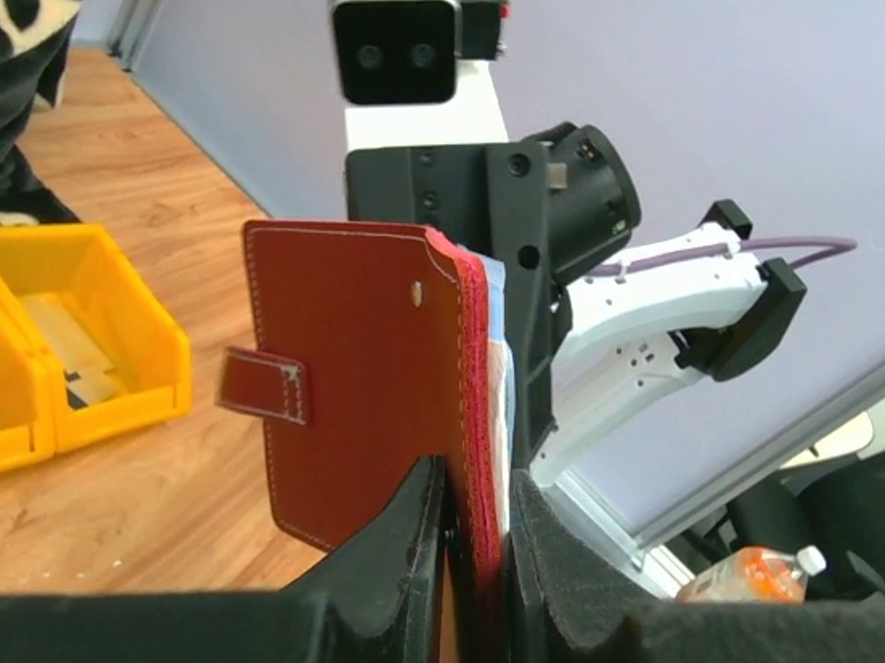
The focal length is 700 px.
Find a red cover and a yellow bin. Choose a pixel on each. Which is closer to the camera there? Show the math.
Red cover: pixel (358, 381), depth ≈ 16.5 cm
Yellow bin: pixel (61, 276), depth ≈ 60.4 cm
Depths: 16.5 < 60.4
Answer: red cover
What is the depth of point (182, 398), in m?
0.60
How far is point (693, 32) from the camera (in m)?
0.74
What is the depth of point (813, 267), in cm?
78.5
